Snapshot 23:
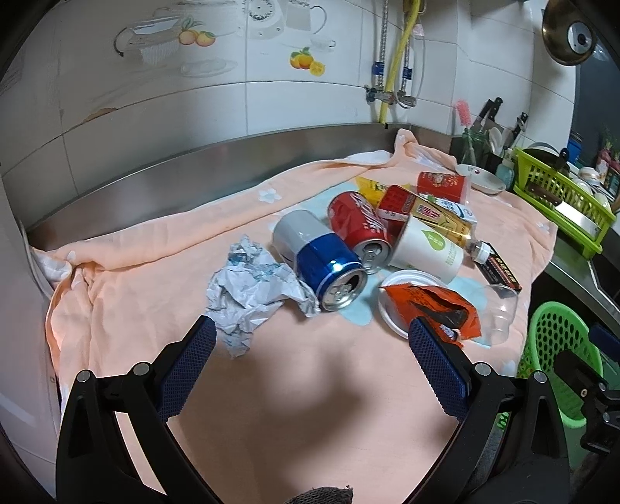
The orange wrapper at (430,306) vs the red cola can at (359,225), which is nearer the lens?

The orange wrapper, by the look of it.

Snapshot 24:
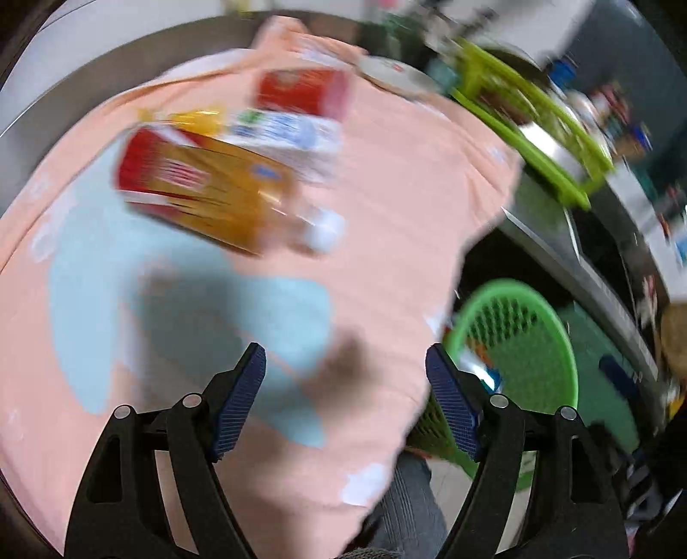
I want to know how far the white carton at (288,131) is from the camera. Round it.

About 21 centimetres.

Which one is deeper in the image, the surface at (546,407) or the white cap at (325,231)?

the surface at (546,407)

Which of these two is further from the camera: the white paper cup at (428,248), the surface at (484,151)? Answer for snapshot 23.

The more distant is the surface at (484,151).

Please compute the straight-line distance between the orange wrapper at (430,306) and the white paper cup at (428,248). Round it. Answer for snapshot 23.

~9 centimetres

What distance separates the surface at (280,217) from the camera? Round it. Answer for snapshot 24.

About 16 centimetres from the camera.

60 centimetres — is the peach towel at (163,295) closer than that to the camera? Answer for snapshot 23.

yes

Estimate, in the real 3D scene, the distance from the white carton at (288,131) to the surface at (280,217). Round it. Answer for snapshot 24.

Best guess: 11 centimetres.

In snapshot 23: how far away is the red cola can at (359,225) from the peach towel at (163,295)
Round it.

It comes to 25 centimetres.

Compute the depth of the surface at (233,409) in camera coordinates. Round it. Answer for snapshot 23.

Close to 16 centimetres.

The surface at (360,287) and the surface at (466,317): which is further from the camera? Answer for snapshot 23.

The surface at (360,287), I'd say.

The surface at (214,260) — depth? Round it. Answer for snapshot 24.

The camera is 18 centimetres from the surface at (214,260).

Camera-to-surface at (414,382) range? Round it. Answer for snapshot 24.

Around 18 centimetres.

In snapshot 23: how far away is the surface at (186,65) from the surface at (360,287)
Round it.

About 41 centimetres.

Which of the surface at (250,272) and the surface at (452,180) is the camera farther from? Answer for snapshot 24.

The surface at (452,180) sits farther back.

